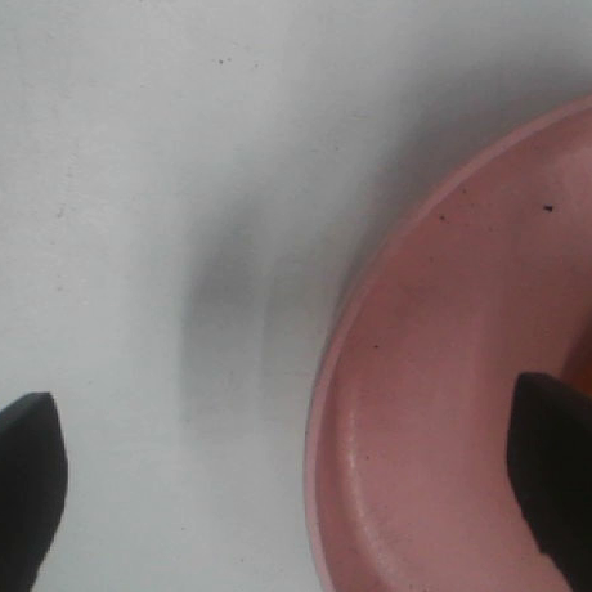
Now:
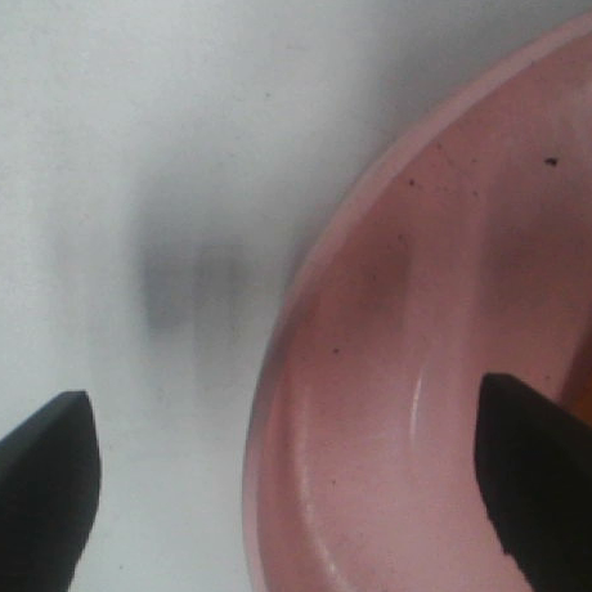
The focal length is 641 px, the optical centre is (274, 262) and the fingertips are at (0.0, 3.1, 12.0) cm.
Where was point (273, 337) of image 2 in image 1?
[327, 333]
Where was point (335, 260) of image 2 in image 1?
[378, 274]
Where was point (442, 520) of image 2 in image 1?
[452, 496]
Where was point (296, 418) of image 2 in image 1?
[342, 402]
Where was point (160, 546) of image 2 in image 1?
[223, 510]
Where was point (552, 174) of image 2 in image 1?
[549, 217]
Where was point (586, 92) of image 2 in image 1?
[573, 158]
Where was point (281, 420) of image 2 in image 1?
[331, 402]
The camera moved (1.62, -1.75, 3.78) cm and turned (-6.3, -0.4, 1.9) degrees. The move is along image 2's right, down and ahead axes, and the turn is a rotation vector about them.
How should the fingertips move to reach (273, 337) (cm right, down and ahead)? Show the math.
In image 1: (327, 333)
Lens distortion: small
Corrected for the turn = (327, 333) rotated by (6.3, 0.4, -1.9) degrees = (332, 260)
Shift in y = 260 - 337 = -77 px
Pixels from centre = 260 - 262 = -2 px
Depth = (focal length * move down - pixels from centre * move ahead) / shift = (641 * (-1.75) - (-2) * 3.78) / (-77) = (-1121.75 - (-7.56)) / (-77) = -1114.19 / (-77) = 14.5 cm
Right of the camera = (x - centre x) * depth / focal length = (273 - 274) * 14.5 / 641 = 0.0 cm
Down from the camera = (y - centre y) * depth / focal length = (337 - 262) * 14.5 / 641 = 1.7 cm
Offset = (right, down, depth) - fingertips = (0.0, 1.7, 14.5) - (0.0, 3.1, 12.0) = (0.0, -1.4, 2.5) cm
Between the fingers? no
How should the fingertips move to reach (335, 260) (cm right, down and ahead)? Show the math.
In image 1: (378, 274)
Lens distortion: small
Corrected for the turn = (378, 274) rotated by (6.3, 0.4, -1.9) degrees = (382, 200)
Shift in y = 200 - 260 = -60 px
Pixels from centre = 200 - 262 = -62 px
Depth = (focal length * move down - pixels from centre * move ahead) / shift = (641 * (-1.75) - (-62) * 3.78) / (-60) = (-1121.75 - (-234.36)) / (-60) = -887.39 / (-60) = 14.8 cm
Right of the camera = (x - centre x) * depth / focal length = (335 - 274) * 14.8 / 641 = 1.4 cm
Down from the camera = (y - centre y) * depth / focal length = (260 - 262) * 14.8 / 641 = 0.0 cm
Offset = (right, down, depth) - fingertips = (1.4, 0.0, 14.8) - (0.0, 3.1, 12.0) = (1.4, -3.1, 2.8) cm
Between the fingers? no
